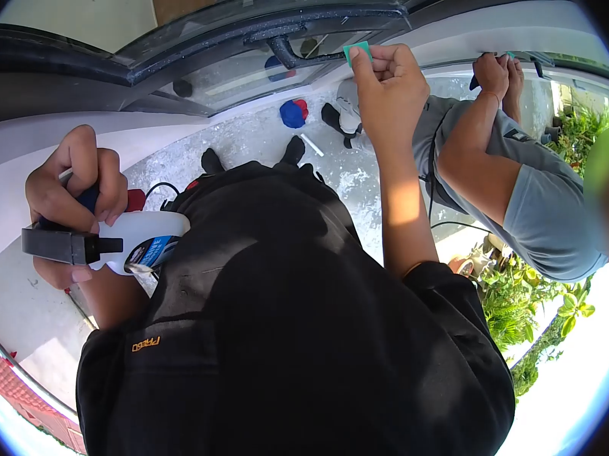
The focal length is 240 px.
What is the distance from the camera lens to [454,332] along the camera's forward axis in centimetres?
18.7

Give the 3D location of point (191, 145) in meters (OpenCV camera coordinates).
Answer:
(-0.585, -0.432, 1.070)

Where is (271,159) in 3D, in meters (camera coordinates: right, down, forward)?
(-0.173, -0.362, 1.188)

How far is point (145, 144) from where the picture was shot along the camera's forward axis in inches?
38.44

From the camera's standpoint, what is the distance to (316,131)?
1.197 m

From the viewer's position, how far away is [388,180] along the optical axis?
0.858 feet

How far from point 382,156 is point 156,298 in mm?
312

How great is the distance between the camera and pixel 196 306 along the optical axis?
0.635 ft

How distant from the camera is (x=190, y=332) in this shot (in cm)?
16.0

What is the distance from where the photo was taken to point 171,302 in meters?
0.196

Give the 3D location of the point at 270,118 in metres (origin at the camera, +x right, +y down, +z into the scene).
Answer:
(-0.173, -0.571, 1.116)

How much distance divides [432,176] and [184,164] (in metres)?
1.146

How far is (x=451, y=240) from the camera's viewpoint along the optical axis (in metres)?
1.802

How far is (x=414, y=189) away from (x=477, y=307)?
0.574ft

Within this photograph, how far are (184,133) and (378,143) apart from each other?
1.116 meters

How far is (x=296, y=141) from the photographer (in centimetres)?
118.5

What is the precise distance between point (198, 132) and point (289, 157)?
499 mm

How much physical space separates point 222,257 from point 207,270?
0.022m
